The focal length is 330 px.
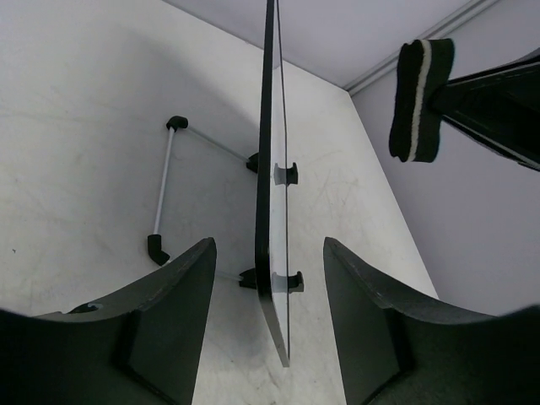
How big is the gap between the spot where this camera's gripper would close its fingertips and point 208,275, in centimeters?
3.0

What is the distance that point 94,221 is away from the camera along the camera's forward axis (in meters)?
0.242

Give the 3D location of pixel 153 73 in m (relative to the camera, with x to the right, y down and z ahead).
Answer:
(-0.126, -0.143, 0.350)

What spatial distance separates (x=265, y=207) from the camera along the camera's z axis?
0.458 ft

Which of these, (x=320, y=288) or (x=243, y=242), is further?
(x=320, y=288)

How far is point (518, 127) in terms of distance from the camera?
19.1 cm

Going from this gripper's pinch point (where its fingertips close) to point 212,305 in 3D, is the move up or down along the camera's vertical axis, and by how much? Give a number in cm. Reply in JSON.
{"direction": "down", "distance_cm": 6.8}

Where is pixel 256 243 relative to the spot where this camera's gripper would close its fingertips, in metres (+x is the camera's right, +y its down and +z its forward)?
(-0.004, -0.003, -0.016)

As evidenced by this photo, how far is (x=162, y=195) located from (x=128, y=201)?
0.032m

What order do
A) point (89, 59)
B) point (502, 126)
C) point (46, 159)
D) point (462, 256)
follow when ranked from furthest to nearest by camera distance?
point (462, 256) > point (89, 59) > point (46, 159) > point (502, 126)

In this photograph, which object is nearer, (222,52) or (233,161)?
(233,161)

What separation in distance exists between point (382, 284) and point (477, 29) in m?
0.868

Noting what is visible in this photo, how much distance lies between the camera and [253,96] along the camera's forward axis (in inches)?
19.25

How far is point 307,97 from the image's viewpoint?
2.133ft

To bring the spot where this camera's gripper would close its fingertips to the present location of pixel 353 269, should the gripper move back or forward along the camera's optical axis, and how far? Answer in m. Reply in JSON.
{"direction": "back", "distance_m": 0.045}

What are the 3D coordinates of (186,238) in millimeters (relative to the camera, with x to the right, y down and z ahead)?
(-76, 27, 297)

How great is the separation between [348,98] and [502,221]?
46.2 cm

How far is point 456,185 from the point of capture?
0.773m

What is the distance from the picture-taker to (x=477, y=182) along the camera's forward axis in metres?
0.748

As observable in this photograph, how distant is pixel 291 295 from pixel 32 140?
278mm

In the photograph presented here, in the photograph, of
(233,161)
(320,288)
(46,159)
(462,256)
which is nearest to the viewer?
(46,159)

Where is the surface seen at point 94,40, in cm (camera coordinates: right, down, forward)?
(-16.7, -15.8, 30.9)

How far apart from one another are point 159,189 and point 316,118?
0.422 m

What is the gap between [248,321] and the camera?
312 mm

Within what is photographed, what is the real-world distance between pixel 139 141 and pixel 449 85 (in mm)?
250

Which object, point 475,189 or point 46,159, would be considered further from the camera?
point 475,189

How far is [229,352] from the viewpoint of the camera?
0.283m
